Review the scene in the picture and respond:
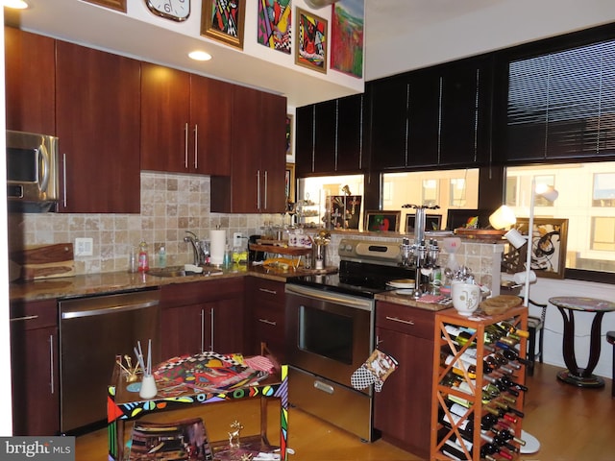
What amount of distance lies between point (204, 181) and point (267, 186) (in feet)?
1.79

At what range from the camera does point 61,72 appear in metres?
2.63

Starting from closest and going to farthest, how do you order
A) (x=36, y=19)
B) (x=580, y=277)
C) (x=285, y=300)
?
(x=36, y=19) → (x=285, y=300) → (x=580, y=277)

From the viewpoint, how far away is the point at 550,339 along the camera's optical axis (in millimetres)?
3814

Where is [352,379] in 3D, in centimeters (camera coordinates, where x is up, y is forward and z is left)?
(-84, 245, -25)

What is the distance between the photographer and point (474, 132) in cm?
393

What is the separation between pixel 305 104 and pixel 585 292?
2.92 m

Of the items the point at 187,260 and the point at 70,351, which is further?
the point at 187,260

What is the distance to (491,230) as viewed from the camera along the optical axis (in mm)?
2633

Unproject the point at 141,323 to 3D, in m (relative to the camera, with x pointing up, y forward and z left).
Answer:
(-0.59, 2.75, 1.05)

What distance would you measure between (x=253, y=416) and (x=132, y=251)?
151 cm

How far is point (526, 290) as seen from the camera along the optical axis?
8.51ft

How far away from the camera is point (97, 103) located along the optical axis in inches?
110

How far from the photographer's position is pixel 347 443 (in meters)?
2.55

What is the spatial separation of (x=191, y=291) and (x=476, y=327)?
1.89 meters

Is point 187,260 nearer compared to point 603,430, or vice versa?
point 603,430

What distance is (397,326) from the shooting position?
2406 millimetres

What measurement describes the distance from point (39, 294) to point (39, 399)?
57cm

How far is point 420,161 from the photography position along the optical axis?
430 centimetres

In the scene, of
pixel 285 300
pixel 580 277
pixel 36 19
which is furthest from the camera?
pixel 580 277

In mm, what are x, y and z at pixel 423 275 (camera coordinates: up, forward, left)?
(-282, 2740, -731)

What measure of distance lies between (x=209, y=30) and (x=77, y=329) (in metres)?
1.90
